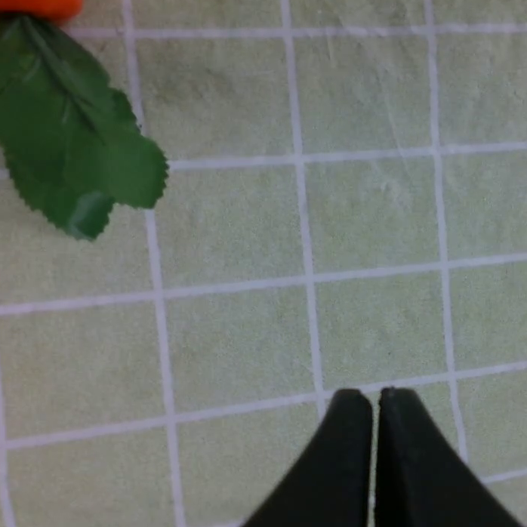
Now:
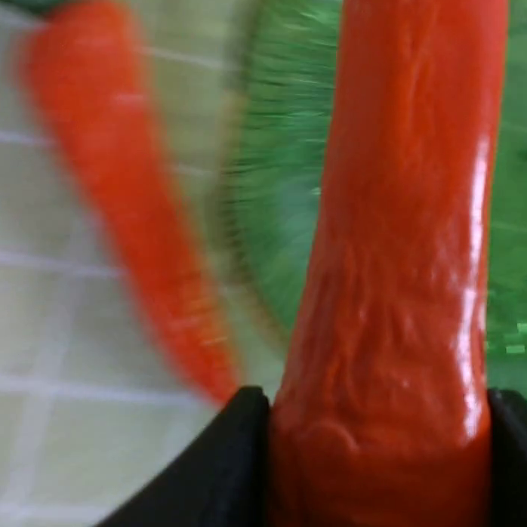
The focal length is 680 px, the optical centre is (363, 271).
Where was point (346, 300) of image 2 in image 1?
moved
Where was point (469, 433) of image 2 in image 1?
moved
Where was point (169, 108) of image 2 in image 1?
out of view
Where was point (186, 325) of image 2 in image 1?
out of view
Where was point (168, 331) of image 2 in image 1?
out of view
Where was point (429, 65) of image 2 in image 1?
out of view
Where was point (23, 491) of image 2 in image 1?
out of view
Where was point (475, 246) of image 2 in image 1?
moved
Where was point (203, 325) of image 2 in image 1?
out of view
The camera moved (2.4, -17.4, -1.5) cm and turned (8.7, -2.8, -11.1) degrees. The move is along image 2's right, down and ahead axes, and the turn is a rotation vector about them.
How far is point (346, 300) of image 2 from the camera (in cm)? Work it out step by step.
Same point in image 1: it moved, so can't triangulate
Depth: about 9.6 cm
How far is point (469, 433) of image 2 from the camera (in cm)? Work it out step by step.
Same point in image 1: it moved, so can't triangulate
Depth: about 9.4 cm
